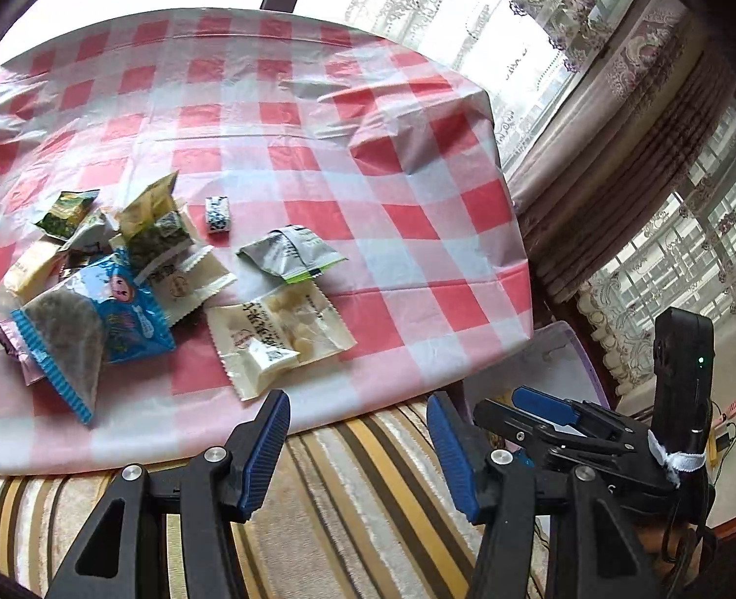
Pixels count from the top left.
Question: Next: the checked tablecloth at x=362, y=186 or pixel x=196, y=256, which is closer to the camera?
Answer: Pixel x=196, y=256.

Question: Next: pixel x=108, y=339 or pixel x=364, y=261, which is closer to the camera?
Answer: Pixel x=108, y=339.

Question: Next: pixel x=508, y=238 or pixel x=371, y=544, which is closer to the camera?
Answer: Pixel x=371, y=544.

